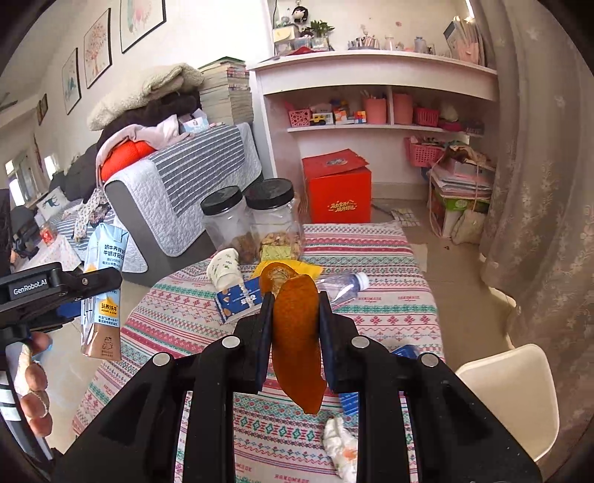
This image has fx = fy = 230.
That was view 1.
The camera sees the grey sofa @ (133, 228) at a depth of 57.8 cm.
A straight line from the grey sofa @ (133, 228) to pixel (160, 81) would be 52.0 cm long.
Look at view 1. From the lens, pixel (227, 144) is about 85.3 cm away.
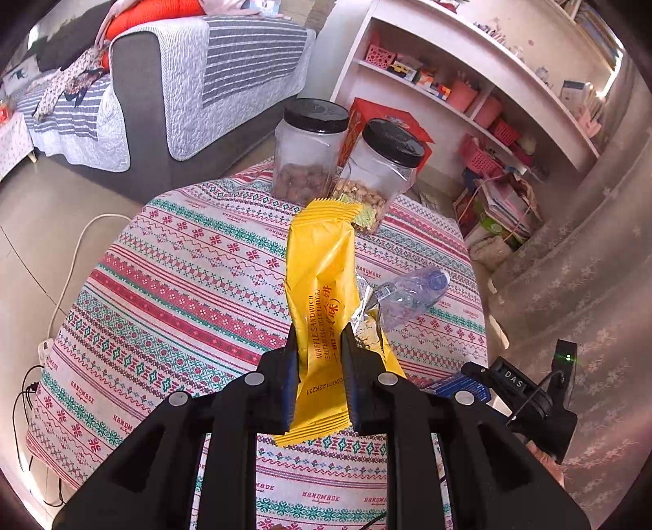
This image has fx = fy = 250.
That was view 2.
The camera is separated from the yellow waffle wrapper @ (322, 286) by 10.6 cm.
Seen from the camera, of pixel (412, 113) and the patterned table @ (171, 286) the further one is pixel (412, 113).
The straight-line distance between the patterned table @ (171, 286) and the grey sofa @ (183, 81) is 36.4 cm.
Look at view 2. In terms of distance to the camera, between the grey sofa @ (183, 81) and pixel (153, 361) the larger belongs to the grey sofa @ (183, 81).
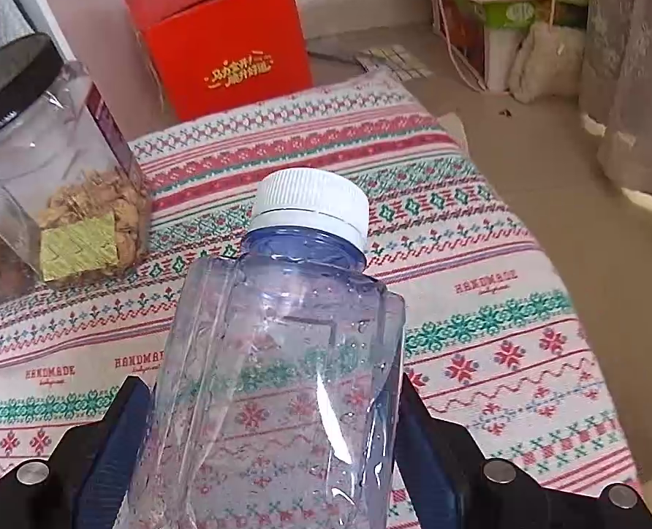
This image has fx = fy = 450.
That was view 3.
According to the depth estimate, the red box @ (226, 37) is 63.8 cm from the camera.
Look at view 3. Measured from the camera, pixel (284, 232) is 10.8 cm away.
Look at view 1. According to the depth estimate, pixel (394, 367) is 6.2 cm from the camera.
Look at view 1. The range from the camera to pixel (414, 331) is 30.1 cm.
